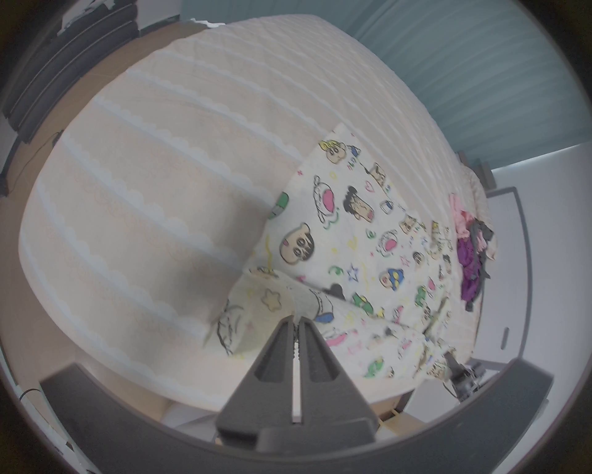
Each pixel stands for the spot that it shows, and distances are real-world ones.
Point (151, 286) lies at a distance from point (417, 152) of about sixty-six centimetres.
As the crow flies, point (372, 233) to point (211, 147) is twenty-five centimetres.
Point (372, 233) appears at a camera distance of twenty-three centimetres.
